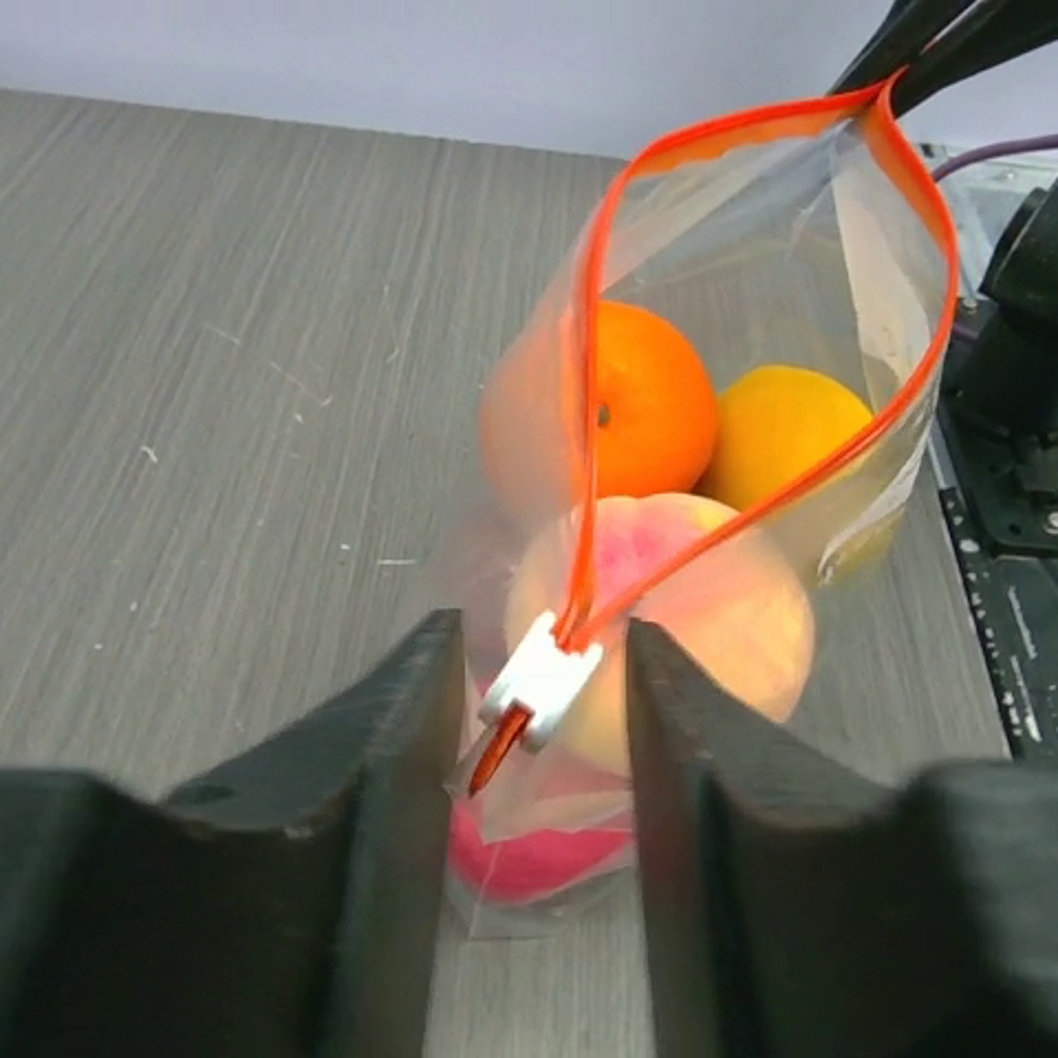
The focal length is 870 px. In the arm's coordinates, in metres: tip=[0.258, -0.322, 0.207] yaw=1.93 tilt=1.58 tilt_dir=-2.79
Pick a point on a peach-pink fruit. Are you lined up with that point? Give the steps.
Peach-pink fruit: pixel (737, 611)
Where the gripper would land if lowered straight down: (518, 936)
Offset right in the picture ≈ 0.049 m
Offset up in the picture ≈ 0.037 m
Picture right, in the arm's axes = (cos(yaw), sin(yaw)) = (cos(1.93), sin(1.93)) = (-0.352, 0.936)
Picture up, in the arm's axes = (-sin(yaw), cos(yaw)) = (-0.936, -0.352)
Move = offset right · picture right + offset up · picture up = 0.049 · (-0.352, 0.936) + 0.037 · (-0.936, -0.352) = (-0.052, 0.033) m
New position = tip + move = (0.258, -0.322) + (-0.052, 0.033) = (0.206, -0.289) m
Length of the move = √((-0.052)² + 0.033²) = 0.062 m
Lined up (within 0.02 m)? 0.062 ≥ 0.02, so no
